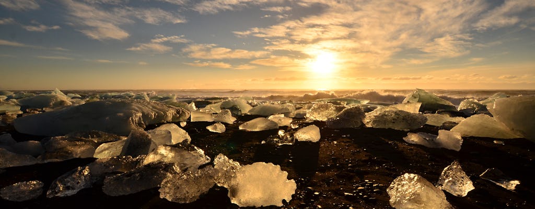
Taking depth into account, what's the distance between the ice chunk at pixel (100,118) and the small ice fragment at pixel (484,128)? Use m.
Estimated: 3.44 meters.
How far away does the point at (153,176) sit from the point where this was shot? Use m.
That's 1.48 meters.
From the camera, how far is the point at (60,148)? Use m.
1.88 meters.
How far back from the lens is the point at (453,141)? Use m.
I'd say 2.07 meters.
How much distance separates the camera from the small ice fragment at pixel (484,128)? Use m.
2.45 meters or so.
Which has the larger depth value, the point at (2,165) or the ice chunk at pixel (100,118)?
My answer is the ice chunk at pixel (100,118).
